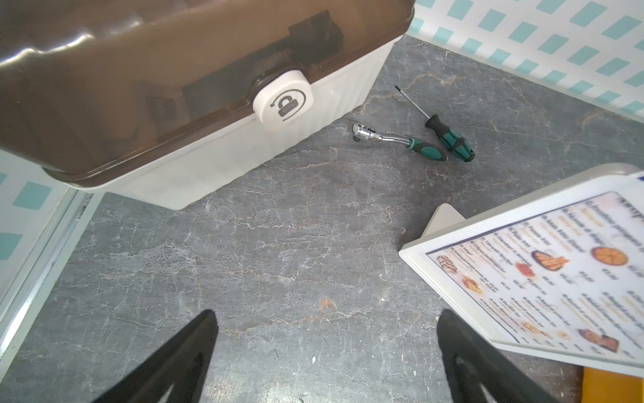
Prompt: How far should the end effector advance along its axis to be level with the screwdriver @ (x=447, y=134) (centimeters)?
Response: 28.6 cm

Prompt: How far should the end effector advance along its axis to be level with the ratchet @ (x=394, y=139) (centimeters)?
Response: 27.1 cm

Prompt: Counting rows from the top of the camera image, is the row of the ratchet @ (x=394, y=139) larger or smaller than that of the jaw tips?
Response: smaller

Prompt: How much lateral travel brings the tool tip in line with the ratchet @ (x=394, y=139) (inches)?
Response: right by 4.1 in

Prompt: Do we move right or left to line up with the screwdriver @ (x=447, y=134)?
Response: right

